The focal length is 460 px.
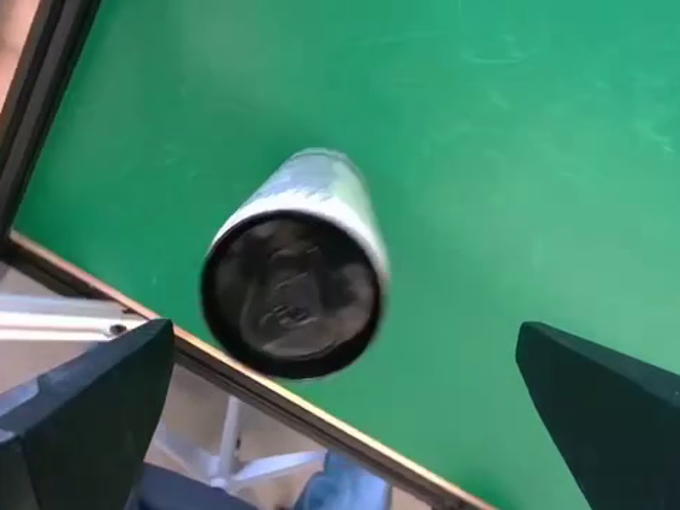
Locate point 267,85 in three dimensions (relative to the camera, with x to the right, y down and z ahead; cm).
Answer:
(-4.8, -10.9, 29.4)

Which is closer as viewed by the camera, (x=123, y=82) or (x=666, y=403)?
(x=666, y=403)

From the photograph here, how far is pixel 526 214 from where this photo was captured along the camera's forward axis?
31.3 centimetres

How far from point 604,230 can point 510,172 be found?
0.07 metres

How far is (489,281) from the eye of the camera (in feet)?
1.07

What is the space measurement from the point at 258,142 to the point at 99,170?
4.71 inches

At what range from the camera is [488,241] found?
320mm

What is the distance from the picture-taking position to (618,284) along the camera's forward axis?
0.32 metres

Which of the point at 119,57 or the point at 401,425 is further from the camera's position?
the point at 401,425

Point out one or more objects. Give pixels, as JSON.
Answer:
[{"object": "pale slim can", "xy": [295, 269]}]

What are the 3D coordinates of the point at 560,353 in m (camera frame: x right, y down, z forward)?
(0.044, 0.020, 0.095)

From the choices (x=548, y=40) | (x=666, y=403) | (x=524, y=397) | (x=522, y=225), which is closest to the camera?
(x=666, y=403)

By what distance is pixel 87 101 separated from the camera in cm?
30.1

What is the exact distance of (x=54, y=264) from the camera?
1.100ft

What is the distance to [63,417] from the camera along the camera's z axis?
6.1 centimetres

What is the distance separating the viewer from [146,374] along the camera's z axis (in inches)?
3.45

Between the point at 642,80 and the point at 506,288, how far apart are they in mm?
147

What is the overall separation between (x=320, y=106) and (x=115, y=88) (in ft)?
0.46
